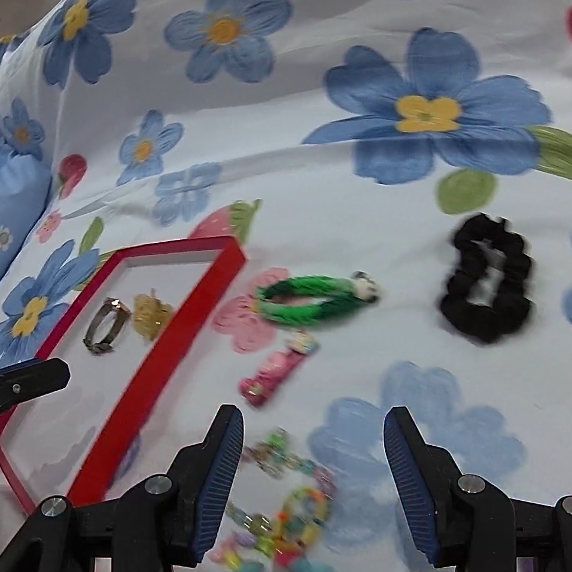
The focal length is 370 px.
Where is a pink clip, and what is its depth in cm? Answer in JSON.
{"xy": [257, 390], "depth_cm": 22.4}
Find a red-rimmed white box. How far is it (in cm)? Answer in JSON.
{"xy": [87, 422], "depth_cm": 26.5}
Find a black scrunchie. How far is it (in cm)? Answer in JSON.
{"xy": [486, 322], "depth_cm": 18.8}
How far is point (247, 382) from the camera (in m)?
0.23
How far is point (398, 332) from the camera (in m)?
0.22
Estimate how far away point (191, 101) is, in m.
0.45
